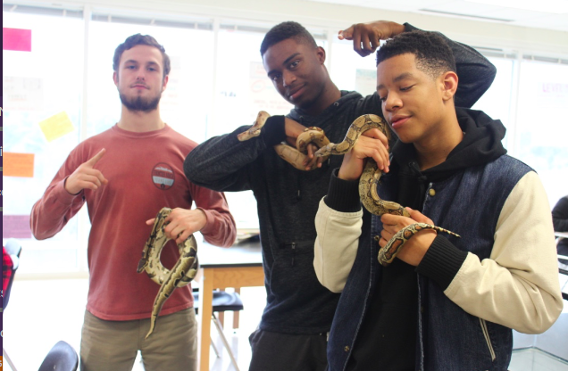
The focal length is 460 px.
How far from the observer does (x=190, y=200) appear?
235 centimetres

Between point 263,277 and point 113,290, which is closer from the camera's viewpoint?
point 113,290

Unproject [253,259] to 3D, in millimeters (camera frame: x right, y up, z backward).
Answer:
(-216, -524, -3242)

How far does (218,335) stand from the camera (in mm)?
4691

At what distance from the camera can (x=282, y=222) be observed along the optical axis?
190cm

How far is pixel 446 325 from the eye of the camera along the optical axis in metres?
1.30

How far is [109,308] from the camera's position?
211 cm

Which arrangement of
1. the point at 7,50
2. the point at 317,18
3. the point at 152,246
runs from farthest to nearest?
1. the point at 317,18
2. the point at 7,50
3. the point at 152,246

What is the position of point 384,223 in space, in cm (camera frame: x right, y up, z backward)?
(31, -12, -145)

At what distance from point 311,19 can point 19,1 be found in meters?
3.98

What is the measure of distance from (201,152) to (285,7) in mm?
5581

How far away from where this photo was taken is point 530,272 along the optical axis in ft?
3.94

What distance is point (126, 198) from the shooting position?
2158mm

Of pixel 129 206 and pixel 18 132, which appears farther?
pixel 18 132

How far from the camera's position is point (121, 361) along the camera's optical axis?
2152 mm

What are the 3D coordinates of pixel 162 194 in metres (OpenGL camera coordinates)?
(-0.58, -0.04, -2.20)

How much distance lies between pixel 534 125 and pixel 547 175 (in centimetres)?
97

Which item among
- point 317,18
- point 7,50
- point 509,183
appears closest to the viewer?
point 509,183

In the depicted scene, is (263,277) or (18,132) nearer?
(263,277)

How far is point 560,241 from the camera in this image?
4.77 meters

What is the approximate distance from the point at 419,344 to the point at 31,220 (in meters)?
1.87

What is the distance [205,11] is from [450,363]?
20.8 ft

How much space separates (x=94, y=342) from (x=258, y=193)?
3.39ft
